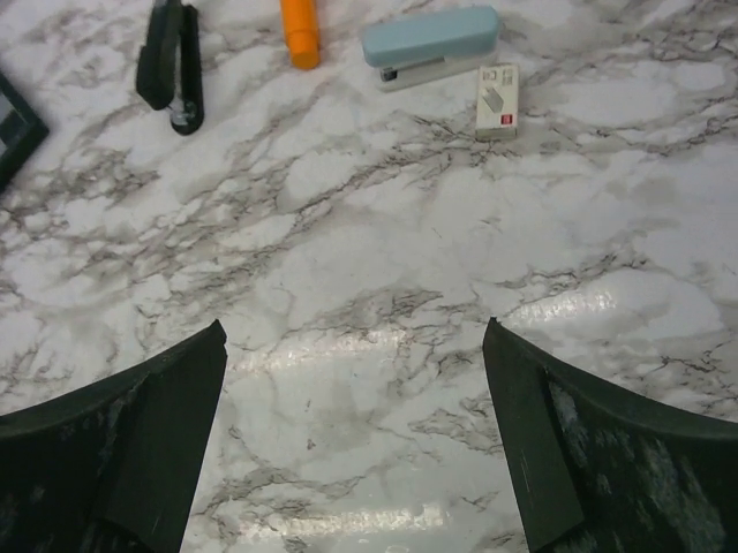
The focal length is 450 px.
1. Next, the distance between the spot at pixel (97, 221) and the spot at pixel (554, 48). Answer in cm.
approx. 46.1 cm
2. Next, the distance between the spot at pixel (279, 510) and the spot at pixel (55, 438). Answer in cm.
approx. 31.8 cm
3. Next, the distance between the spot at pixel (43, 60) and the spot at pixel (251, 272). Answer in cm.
approx. 42.3 cm
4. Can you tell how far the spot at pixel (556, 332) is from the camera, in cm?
approx. 31.4 cm
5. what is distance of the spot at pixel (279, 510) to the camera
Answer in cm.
approx. 34.7 cm
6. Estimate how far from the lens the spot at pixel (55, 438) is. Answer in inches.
approx. 2.7 in
